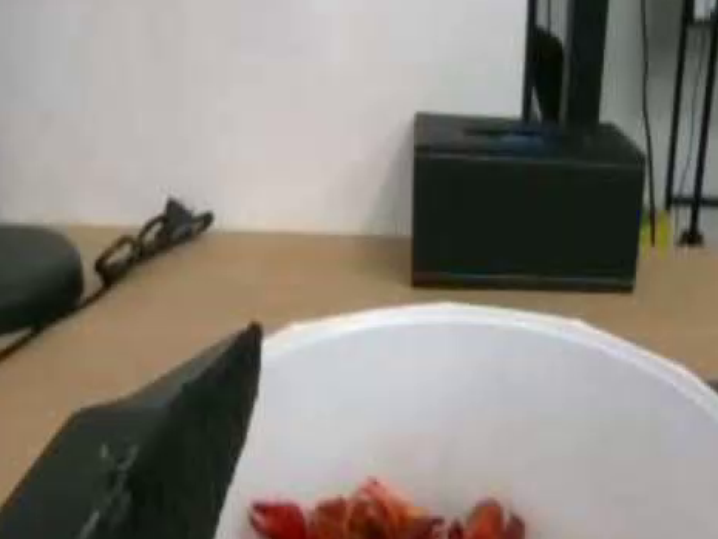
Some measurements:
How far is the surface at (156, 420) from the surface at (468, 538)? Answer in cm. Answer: 26.3 centimeters
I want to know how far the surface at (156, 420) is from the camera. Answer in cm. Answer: 10.2 centimeters
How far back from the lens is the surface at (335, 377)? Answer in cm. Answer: 36.2 centimeters
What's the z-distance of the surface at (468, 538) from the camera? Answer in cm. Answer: 34.2 centimeters
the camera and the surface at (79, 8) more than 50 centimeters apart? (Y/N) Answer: Y
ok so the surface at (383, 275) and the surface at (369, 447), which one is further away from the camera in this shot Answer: The surface at (383, 275)
